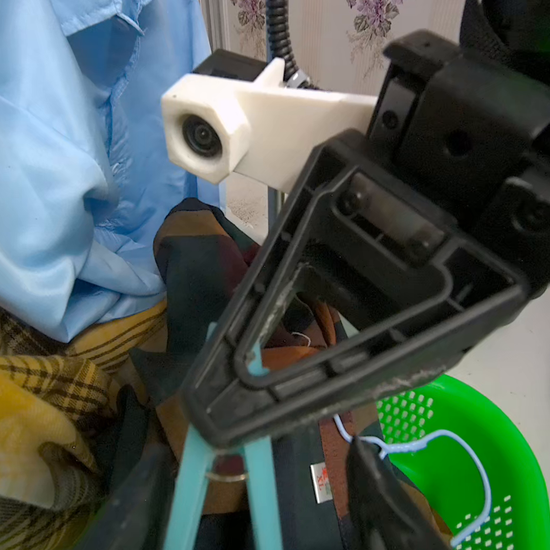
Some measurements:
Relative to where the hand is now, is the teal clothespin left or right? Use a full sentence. Relative to the end effector, the teal clothespin falls on the left.
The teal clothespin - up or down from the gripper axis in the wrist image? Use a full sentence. From the wrist cam's viewpoint, getting the tool on the teal clothespin means going up.
